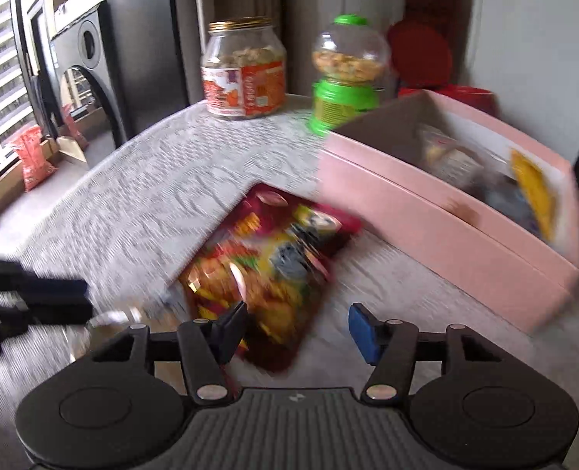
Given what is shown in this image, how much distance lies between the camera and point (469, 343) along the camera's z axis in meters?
0.073

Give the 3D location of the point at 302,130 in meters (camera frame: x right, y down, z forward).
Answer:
(0.015, -0.125, 0.328)

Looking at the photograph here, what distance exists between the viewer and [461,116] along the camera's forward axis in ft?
0.864

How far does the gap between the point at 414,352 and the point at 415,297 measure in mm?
107

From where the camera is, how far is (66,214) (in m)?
0.238

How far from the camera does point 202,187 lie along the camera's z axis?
25.4 centimetres

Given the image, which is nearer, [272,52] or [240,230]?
[240,230]

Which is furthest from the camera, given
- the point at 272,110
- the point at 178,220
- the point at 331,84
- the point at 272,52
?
the point at 272,110

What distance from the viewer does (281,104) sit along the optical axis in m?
0.376

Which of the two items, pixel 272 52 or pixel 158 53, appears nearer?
pixel 272 52

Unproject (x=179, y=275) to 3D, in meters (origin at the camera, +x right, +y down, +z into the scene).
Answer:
(-0.071, 0.026, 0.176)

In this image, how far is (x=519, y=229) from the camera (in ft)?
0.393

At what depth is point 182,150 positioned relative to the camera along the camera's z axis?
0.308m

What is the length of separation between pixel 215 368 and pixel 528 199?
10.05 inches

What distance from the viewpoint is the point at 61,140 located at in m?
1.334

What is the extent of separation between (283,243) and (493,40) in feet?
2.682

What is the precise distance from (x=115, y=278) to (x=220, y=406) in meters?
0.174
